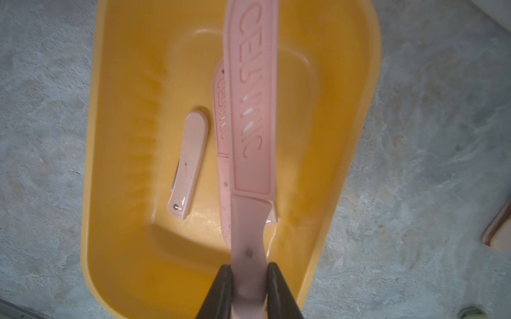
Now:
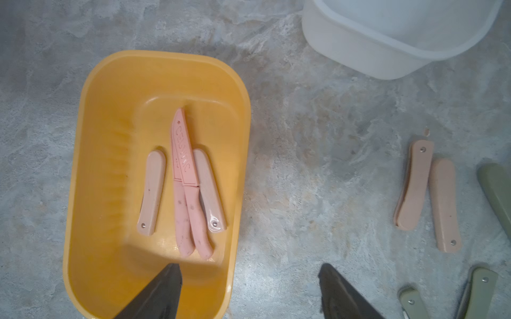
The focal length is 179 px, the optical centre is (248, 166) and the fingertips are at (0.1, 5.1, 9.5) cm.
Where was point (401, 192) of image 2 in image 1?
[503, 206]
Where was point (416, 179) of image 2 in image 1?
out of view
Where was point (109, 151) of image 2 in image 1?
[134, 104]
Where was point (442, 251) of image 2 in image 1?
out of view
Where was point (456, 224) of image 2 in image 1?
out of view
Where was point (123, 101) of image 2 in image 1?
[155, 31]
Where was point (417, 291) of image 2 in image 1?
[484, 314]
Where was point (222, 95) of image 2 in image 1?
[302, 41]
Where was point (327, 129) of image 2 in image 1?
[433, 111]
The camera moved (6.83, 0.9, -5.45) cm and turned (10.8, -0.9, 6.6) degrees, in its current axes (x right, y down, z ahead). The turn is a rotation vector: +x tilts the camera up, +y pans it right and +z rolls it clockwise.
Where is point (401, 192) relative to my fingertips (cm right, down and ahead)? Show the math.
Match in image 1: (503, 206)
Lens distortion: small
Without the rotation = (503, 206) rotated by (-10.8, 0.9, -6.6) degrees = (529, 212)
Shift in x = 529 − 401 = 128 px
Pixels from centre = 529 − 248 = 281 px
Depth = (focal length × move right − pixels from centre × move ahead) / shift = (179 × 6.83 − 281 × (-5.45)) / 128 = (1222.57 − (-1531.45)) / 128 = 2754.02 / 128 = 21.5 cm
Right of the camera ≈ 18.3 cm
Down from the camera ≈ 2.9 cm
Offset = (right, down, depth) − fingertips = (18.3, 2.9, 21.5) − (0.1, 5.1, 9.5) = (18.2, -2.2, 12.0) cm
Between the fingers? no
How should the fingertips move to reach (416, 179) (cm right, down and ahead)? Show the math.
Match in image 1: out of view, so can't triangulate
Depth ≈ 20.6 cm
Right of the camera ≈ 19.3 cm
Down from the camera ≈ 1.3 cm
Offset = (right, down, depth) − fingertips = (19.3, 1.3, 20.6) − (0.1, 5.1, 9.5) = (19.2, -3.8, 11.1) cm
Between the fingers? no
